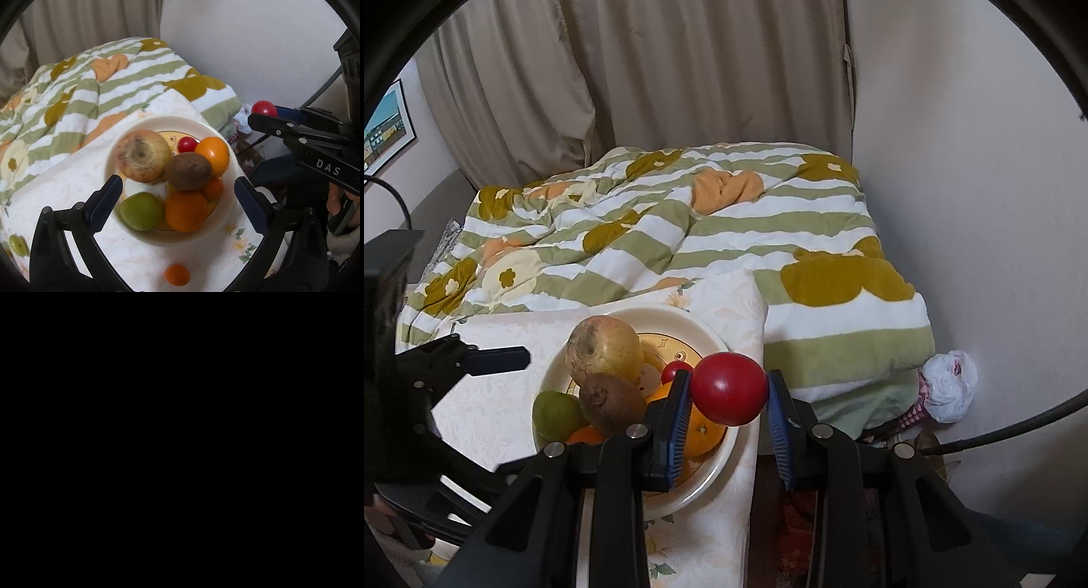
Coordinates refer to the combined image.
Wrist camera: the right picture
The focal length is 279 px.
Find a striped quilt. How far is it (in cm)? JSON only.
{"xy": [681, 235], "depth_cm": 67.7}
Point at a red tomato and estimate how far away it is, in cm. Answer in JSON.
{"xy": [728, 389], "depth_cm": 10.0}
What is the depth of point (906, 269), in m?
0.71
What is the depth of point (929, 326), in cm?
34.6
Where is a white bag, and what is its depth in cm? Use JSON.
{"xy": [950, 380], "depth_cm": 43.3}
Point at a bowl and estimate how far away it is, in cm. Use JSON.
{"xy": [722, 457], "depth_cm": 17.3}
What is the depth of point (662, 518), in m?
0.17
